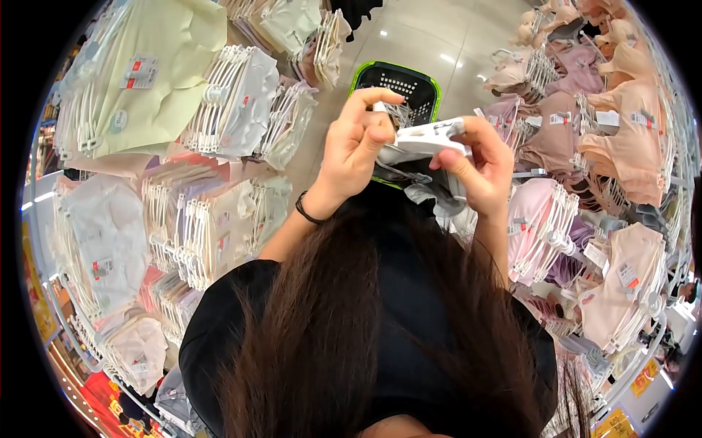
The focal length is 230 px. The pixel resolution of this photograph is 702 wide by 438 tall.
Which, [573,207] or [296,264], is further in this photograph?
[573,207]

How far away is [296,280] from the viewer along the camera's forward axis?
0.514ft

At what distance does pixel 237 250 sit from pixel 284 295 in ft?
2.085

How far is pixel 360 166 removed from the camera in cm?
18.9

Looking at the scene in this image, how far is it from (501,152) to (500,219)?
0.087 m

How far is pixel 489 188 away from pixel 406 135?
0.284 ft

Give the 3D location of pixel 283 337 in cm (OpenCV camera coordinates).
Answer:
(-5.3, 7.0, 12.3)

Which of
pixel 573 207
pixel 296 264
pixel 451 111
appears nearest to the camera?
pixel 296 264

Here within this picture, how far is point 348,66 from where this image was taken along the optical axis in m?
1.182

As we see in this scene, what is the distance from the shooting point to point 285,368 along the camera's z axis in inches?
4.16

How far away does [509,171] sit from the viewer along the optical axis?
6.75 inches

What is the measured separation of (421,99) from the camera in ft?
2.993

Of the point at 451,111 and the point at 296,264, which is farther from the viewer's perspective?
the point at 451,111

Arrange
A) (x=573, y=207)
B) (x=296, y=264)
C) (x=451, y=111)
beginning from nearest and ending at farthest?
(x=296, y=264) → (x=573, y=207) → (x=451, y=111)

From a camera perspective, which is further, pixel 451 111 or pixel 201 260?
pixel 451 111

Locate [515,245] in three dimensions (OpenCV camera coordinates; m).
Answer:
(0.413, 0.053, 0.528)

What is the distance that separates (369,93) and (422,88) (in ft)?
2.908

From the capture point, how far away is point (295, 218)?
0.870ft

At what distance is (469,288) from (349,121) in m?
0.181

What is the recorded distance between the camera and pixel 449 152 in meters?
0.163

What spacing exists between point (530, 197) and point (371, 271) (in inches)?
22.56

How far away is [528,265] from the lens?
484mm

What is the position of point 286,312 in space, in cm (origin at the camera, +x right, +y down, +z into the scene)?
(-5.5, 5.8, 13.7)
